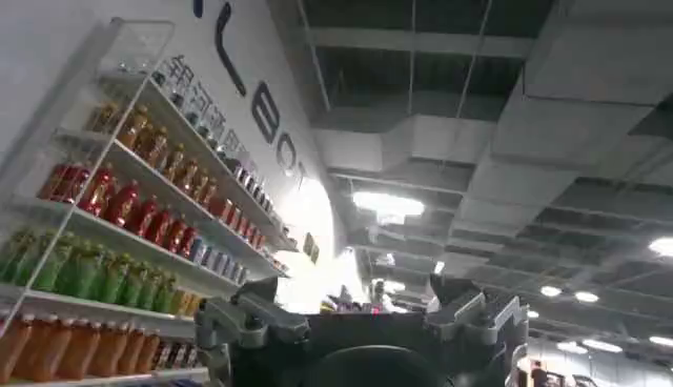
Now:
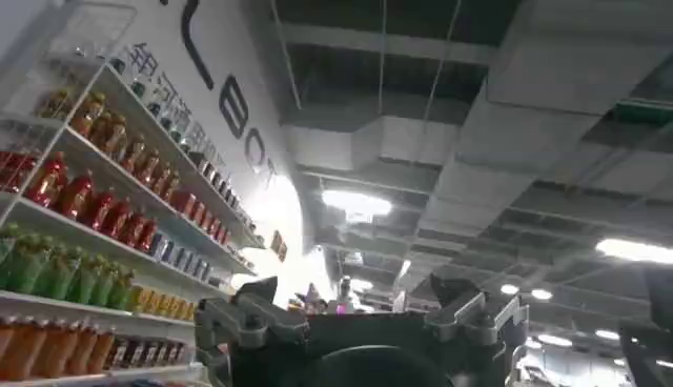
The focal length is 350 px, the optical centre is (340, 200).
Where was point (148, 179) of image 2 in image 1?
[188, 186]
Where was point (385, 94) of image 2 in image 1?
[415, 93]
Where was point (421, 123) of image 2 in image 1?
[453, 121]
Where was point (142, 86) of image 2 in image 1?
[181, 98]
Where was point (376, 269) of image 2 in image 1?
[409, 271]
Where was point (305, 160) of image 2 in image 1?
[335, 162]
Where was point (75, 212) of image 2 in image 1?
[122, 221]
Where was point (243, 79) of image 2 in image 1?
[274, 85]
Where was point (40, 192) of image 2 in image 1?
[92, 203]
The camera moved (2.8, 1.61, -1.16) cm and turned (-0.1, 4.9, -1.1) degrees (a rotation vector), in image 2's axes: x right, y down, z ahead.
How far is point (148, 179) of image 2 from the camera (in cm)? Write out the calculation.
Match in image 1: (188, 186)
Lens distortion: small
With the camera's turn undone = (188, 186) rotated by (0.1, -4.9, 1.1) degrees = (151, 181)
Parallax in x = 151 - 148 = 3 px, too small to triangulate
Depth by eye ≈ 191.9 cm
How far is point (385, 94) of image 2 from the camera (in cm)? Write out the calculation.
Match in image 1: (415, 93)
Lens distortion: small
With the camera's turn undone = (415, 93) rotated by (0.1, -4.9, 1.1) degrees = (386, 95)
Parallax in x = 386 - 385 = 1 px, too small to triangulate
Depth by eye ≈ 481.3 cm
